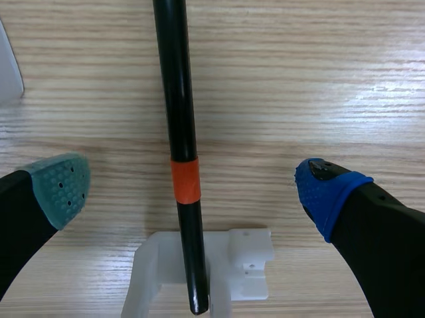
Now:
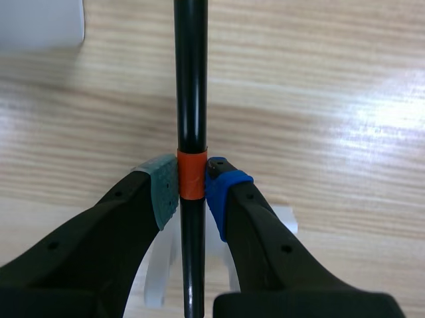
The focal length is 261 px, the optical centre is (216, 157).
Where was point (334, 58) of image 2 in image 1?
[293, 81]
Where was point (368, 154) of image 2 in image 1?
hidden
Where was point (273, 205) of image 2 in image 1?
[251, 228]
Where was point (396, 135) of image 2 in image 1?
[371, 150]
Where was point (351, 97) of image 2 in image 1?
[318, 117]
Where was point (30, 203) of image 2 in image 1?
hidden
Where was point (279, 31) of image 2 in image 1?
[228, 60]
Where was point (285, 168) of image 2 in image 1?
[257, 193]
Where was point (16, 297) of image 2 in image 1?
on the gripper
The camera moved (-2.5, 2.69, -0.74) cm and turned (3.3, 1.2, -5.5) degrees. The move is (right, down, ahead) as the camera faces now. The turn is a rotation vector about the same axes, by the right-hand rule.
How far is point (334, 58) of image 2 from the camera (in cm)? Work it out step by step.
In image 1: (293, 81)
Lens distortion: small
With the camera's turn undone = (293, 81) rotated by (-3.3, -1.2, 5.5) degrees = (292, 105)
Parallax in y = 105 - 58 = 47 px
Pixels from centre = 105 - 157 = -52 px
Depth = (focal length * move down - pixels from centre * move ahead) / parallax = (261 * 2.69 - (-52) * (-0.74)) / 47 = (702.09 - 38.48) / 47 = 663.61 / 47 = 14.1 cm
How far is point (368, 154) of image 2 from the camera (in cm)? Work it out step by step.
In image 1: hidden, so can't triangulate
Estimated depth ~ 16.6 cm
